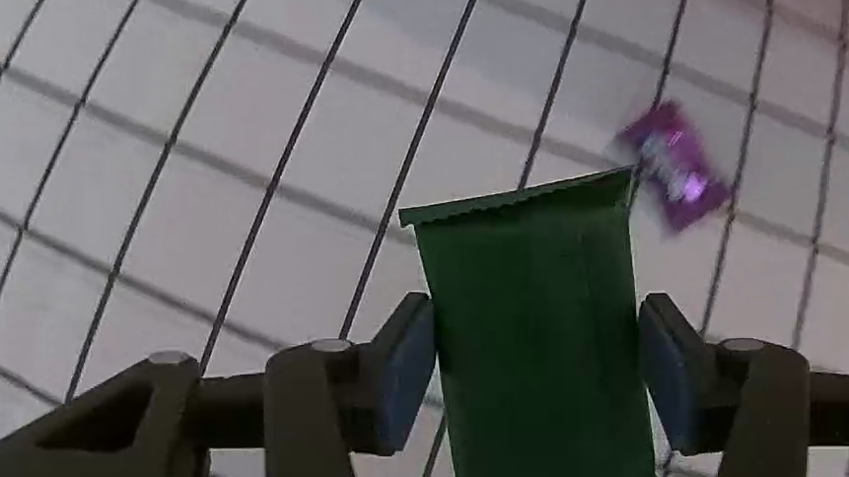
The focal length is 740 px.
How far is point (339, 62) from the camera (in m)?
0.247
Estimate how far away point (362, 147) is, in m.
0.239
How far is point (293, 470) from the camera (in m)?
0.068
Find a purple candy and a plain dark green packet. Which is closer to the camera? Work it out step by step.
Purple candy: at (668, 147), depth ≈ 25.6 cm
Plain dark green packet: at (530, 271), depth ≈ 14.4 cm
Comparison: 14.4 < 25.6
Closer: plain dark green packet
